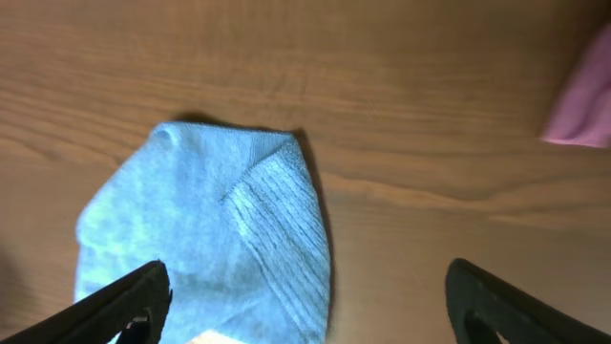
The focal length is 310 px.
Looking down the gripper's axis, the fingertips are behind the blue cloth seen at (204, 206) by 179 mm.
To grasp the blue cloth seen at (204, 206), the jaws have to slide left.
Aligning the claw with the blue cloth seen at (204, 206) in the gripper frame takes 94 mm left and 81 mm down.
